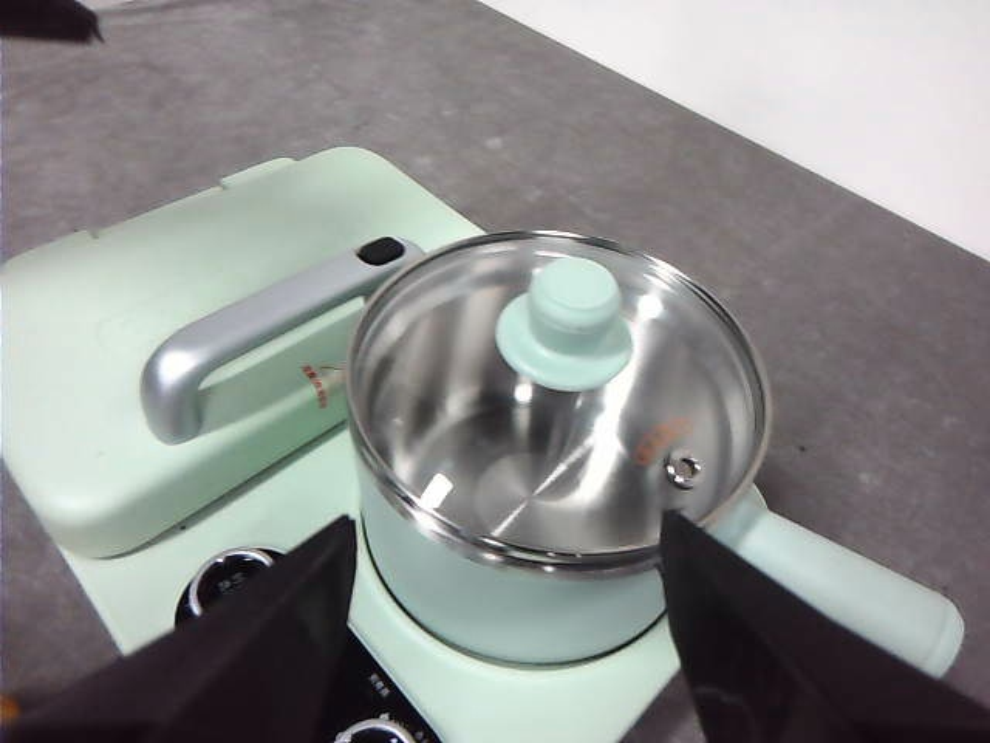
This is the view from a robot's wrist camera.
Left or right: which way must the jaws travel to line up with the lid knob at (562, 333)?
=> Right
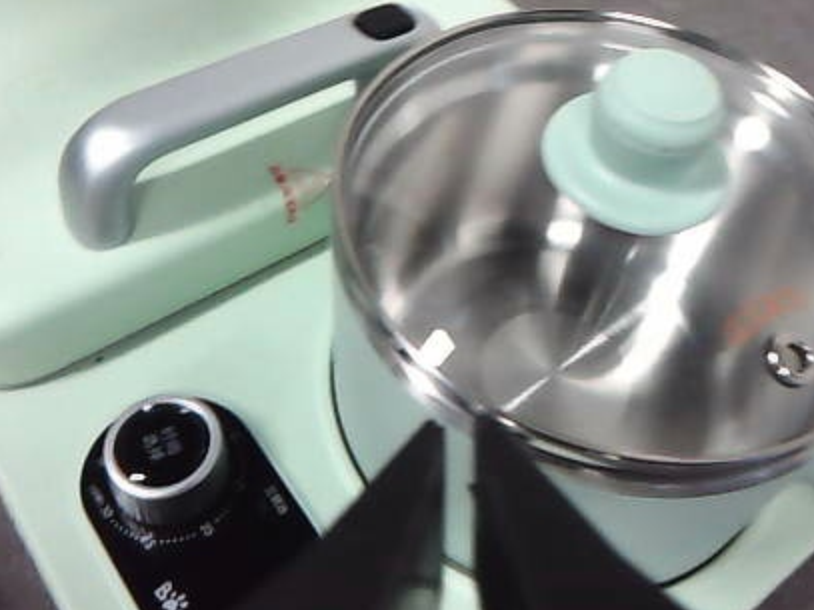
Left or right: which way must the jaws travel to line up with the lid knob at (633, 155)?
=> Right
